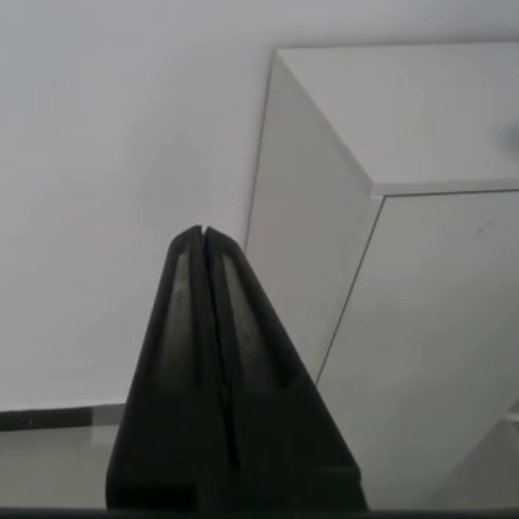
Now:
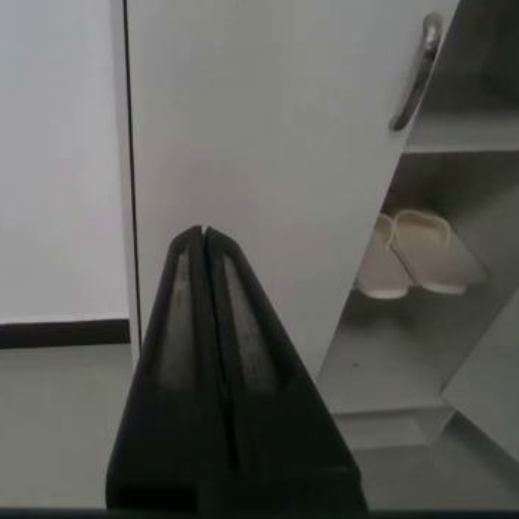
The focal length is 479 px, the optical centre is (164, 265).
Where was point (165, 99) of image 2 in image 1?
[396, 325]
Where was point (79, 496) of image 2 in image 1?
out of view
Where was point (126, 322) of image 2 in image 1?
hidden
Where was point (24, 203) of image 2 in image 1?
[141, 308]
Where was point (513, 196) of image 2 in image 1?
out of view
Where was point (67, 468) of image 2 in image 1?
out of view
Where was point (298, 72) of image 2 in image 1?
out of view
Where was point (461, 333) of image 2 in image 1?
out of view
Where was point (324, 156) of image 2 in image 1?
out of view
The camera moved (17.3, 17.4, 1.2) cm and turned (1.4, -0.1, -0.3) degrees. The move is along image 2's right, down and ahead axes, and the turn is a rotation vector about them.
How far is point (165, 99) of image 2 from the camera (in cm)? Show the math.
In image 1: (396, 325)
Lens distortion: small
Corrected for the turn = (396, 325) rotated by (-1.4, 0.1, 0.3) degrees = (397, 338)
Parallax in y = 338 - 99 = 239 px
Pixels from centre = 338 - 265 = 73 px
Depth = (focal length * move down - pixels from centre * move ahead) / parallax = (479 * 17.4 - 73 * 1.2) / 239 = (8334.6 - 87.6) / 239 = 8247 / 239 = 34.5 cm
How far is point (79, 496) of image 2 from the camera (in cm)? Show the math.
In image 1: out of view, so can't triangulate
Depth by eye ≈ 72.3 cm
